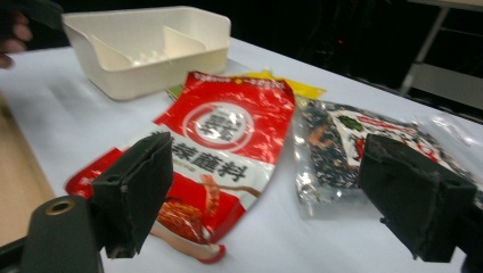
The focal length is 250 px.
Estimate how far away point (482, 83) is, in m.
1.299
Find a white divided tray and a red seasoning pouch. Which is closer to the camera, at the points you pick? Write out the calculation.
White divided tray: pixel (139, 47), depth ~ 45.5 cm
Red seasoning pouch: pixel (227, 118), depth ~ 28.7 cm
Compare the depths: 28.7 < 45.5
Closer to the camera: red seasoning pouch
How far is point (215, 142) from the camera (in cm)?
27.4
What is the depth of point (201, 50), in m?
0.419
